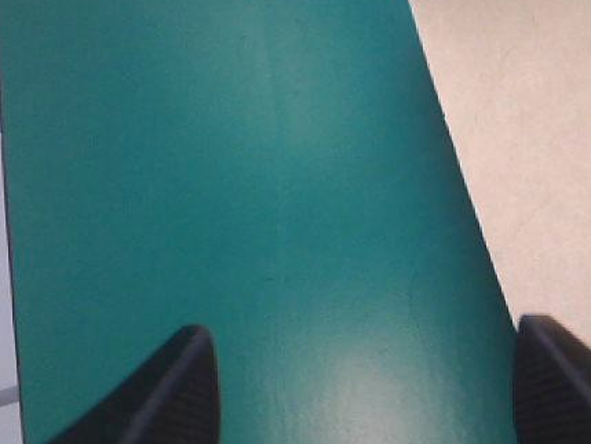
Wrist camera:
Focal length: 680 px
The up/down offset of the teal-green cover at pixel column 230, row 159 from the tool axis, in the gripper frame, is 4 cm down.
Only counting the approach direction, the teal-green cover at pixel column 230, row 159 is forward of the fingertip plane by 25 cm.
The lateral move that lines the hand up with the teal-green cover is 7 cm left.
